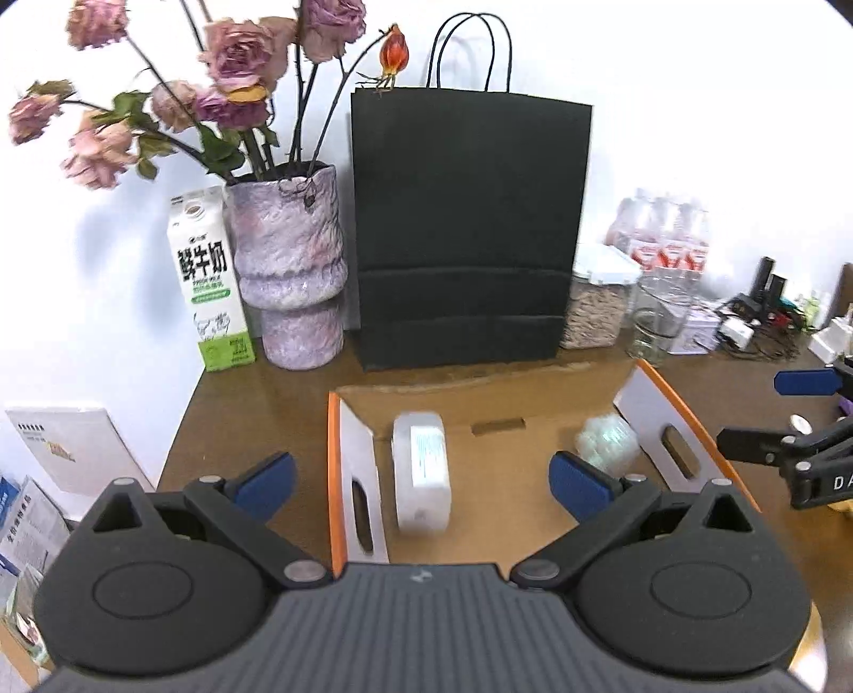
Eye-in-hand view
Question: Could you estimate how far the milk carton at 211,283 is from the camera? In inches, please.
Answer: approximately 16.7 inches

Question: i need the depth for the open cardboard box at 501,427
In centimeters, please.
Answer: approximately 40.8 centimeters

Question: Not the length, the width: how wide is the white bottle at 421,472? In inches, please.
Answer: approximately 1.6 inches

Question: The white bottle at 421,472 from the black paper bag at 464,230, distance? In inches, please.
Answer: approximately 10.4 inches

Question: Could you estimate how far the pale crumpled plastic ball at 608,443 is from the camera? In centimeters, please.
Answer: approximately 32.7 centimeters

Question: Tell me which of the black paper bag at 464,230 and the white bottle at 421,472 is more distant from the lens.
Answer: the black paper bag

